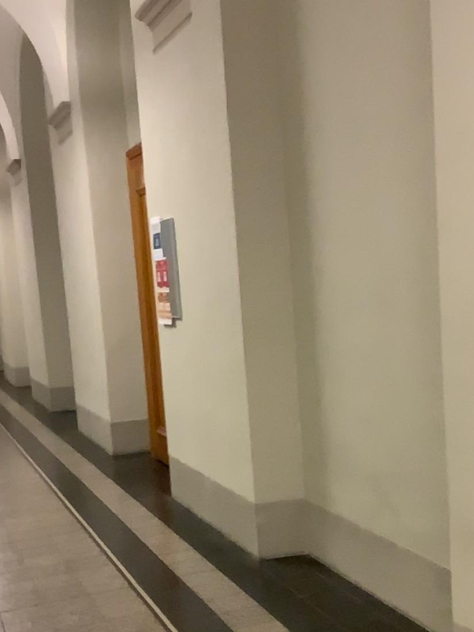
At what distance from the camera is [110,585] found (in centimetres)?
436

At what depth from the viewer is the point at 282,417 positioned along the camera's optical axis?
15.1 feet

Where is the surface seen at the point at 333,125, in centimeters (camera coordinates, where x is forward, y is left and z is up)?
(412, -43, 84)

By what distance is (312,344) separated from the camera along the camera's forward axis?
4470 mm

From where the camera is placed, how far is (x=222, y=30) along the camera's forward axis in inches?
184

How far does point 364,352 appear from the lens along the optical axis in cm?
394

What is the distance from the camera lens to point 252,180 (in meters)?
4.61

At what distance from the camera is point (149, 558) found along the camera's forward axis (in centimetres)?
477

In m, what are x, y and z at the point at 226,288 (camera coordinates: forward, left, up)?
(4.80, 0.05, 0.14)

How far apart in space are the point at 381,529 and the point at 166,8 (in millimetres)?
3001

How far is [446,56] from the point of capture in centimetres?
274

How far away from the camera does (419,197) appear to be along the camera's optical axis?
3.48 metres

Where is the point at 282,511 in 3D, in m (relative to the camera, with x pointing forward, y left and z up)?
(4.60, -0.23, -0.99)
